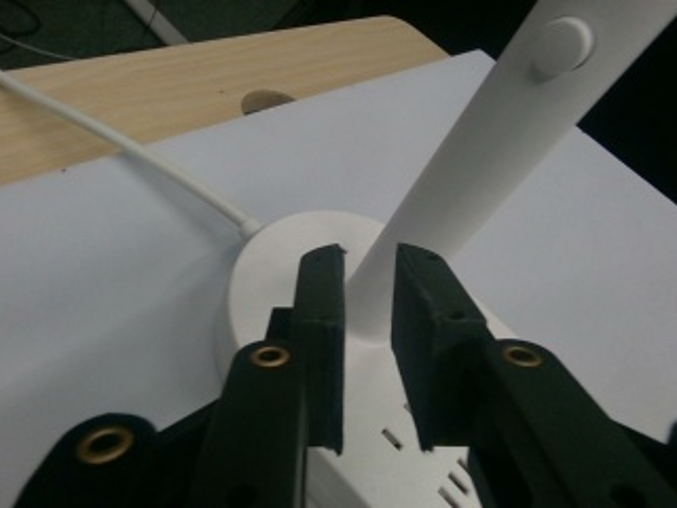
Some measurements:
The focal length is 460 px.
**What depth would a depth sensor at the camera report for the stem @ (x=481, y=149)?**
I'd estimate 0.106 m.

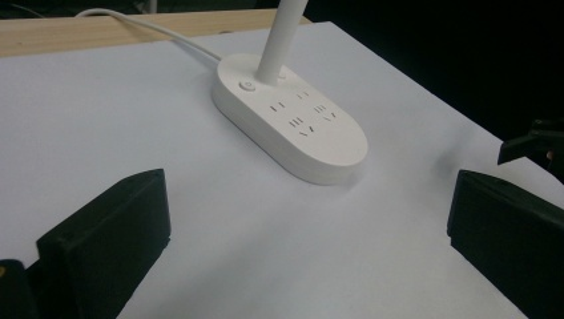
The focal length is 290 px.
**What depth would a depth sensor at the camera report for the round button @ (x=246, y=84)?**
I'd estimate 0.281 m.

